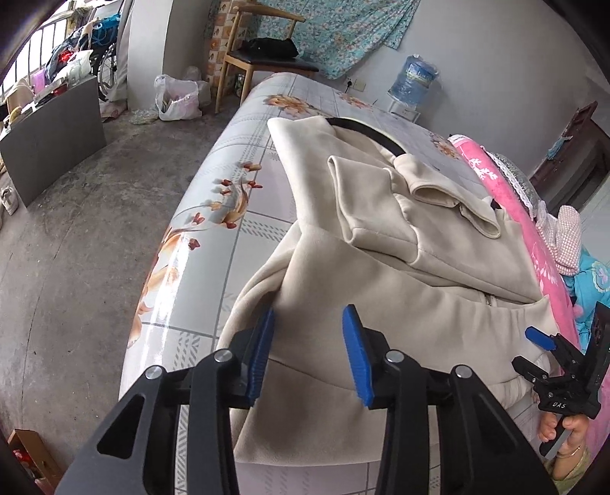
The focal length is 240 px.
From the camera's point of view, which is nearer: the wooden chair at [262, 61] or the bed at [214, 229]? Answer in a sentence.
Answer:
In the comparison between the wooden chair at [262, 61] and the bed at [214, 229], the closer to the camera is the bed.
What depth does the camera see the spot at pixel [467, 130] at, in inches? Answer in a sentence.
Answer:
The camera sees the spot at pixel [467, 130] at a depth of 62.5 inches.
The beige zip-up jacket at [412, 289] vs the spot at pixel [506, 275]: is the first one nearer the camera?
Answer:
Yes
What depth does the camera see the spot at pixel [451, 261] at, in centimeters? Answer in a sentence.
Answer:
The spot at pixel [451, 261] sits 19.1 centimeters from the camera.
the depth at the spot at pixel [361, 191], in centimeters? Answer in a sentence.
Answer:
The spot at pixel [361, 191] sits 20.5 centimeters from the camera.
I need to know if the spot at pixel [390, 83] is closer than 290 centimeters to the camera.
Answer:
Yes
